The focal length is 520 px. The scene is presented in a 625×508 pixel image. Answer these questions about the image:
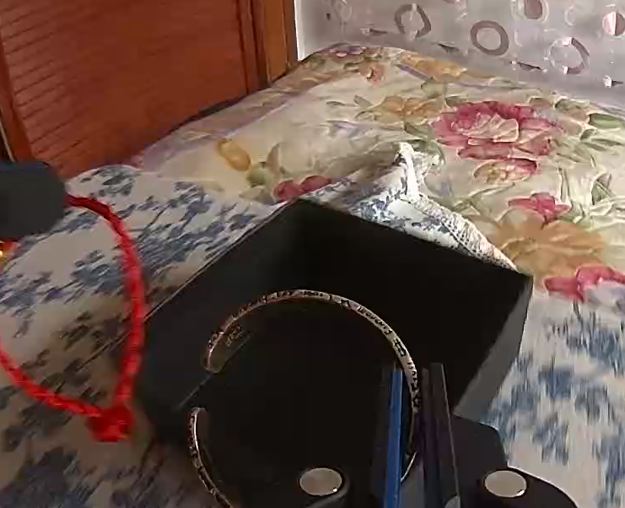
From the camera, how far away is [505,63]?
1.85 meters

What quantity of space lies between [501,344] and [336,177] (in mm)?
775

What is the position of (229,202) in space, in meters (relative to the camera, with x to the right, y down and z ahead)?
(-0.061, -0.037, 0.377)

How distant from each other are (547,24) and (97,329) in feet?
6.32

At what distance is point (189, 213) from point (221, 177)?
0.53m

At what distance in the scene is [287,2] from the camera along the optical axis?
2.15 m

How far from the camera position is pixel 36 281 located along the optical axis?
0.34 metres

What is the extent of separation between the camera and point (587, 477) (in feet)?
0.59

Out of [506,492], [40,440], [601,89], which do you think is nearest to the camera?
[506,492]

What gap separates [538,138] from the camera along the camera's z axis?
3.255 feet

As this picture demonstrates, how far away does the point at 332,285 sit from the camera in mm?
270

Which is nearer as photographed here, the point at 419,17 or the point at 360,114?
the point at 360,114

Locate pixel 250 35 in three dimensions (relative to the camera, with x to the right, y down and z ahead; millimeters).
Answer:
(-182, -579, 1303)

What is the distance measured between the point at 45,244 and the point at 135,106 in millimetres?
778

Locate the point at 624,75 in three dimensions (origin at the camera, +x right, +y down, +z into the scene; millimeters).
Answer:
(1139, -681, 1605)

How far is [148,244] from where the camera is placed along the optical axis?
0.35m

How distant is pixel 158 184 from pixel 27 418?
225 mm

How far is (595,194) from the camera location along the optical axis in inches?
32.56

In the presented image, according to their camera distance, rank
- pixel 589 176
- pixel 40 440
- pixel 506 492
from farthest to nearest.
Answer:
pixel 589 176, pixel 40 440, pixel 506 492

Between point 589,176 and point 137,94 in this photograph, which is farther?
point 137,94

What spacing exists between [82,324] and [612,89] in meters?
1.98

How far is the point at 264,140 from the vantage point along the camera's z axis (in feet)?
3.27

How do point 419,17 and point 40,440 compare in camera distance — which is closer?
point 40,440
